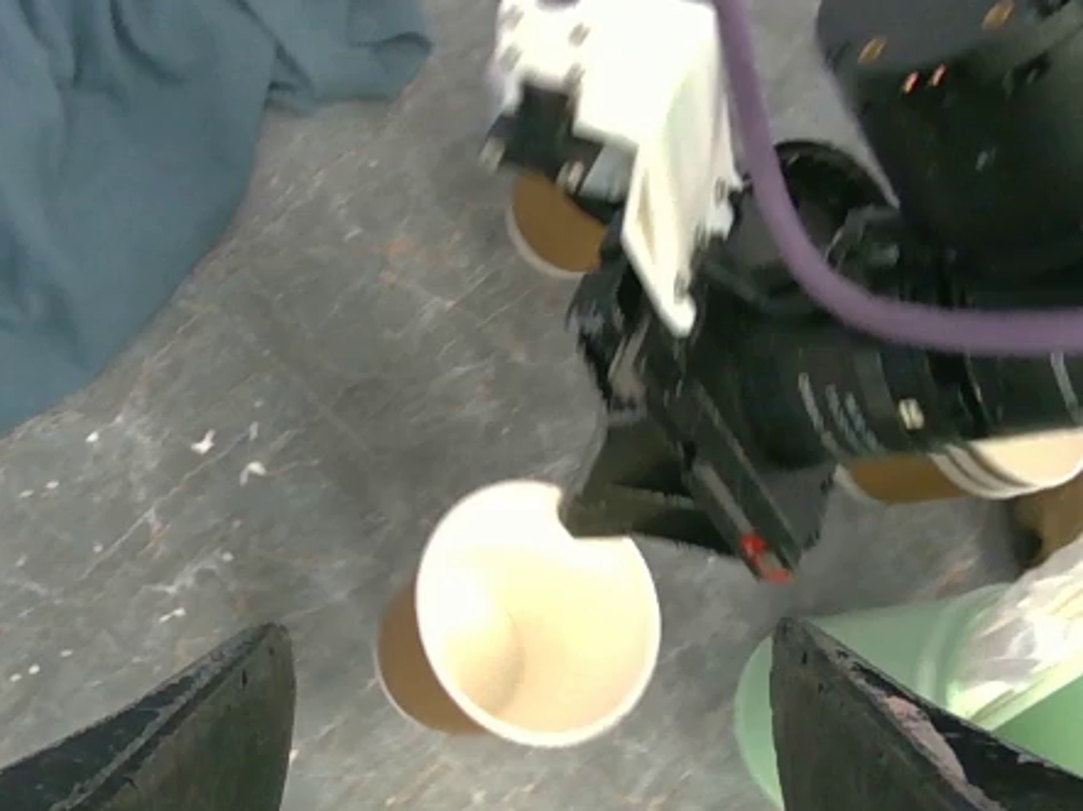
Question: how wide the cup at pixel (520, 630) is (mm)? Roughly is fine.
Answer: 84 mm

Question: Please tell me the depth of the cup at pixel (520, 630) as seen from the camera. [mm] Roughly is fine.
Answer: 372 mm

